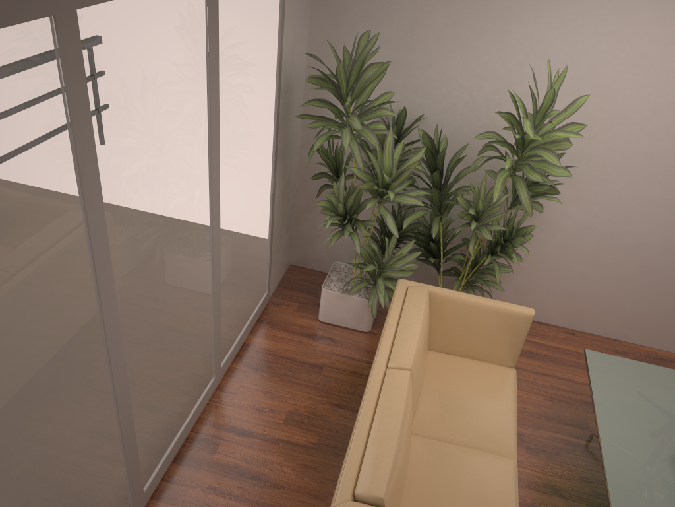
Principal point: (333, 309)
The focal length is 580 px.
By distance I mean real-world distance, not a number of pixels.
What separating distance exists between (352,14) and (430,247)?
1670 mm

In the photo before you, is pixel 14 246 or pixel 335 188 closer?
pixel 14 246

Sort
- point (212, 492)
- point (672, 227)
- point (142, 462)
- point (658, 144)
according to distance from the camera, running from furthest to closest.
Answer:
point (672, 227)
point (658, 144)
point (212, 492)
point (142, 462)

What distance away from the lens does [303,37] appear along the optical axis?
3947 mm

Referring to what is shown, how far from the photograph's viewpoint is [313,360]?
4.16 meters

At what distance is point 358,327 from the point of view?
176 inches

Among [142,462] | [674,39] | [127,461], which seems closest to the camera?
[127,461]

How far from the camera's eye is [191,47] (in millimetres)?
2407

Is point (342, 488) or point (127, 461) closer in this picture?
point (342, 488)

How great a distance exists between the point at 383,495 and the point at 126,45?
1.89 metres

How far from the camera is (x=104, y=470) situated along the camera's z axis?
99.6 inches

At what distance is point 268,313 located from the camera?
14.9 feet

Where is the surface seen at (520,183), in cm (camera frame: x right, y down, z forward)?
(112, -75, 348)

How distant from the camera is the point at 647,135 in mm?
3864

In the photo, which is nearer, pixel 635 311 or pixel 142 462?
pixel 142 462

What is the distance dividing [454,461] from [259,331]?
189 cm

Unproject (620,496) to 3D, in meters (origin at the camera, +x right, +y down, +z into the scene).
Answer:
(1.37, 0.89, 2.78)

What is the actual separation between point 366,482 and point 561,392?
92.8 inches

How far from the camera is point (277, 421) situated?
367 cm

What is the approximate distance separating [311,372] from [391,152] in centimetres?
158

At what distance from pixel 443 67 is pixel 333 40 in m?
0.78

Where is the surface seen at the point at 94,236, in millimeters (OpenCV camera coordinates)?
(-830, -255, 2023)

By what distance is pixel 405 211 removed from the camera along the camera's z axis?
460 centimetres
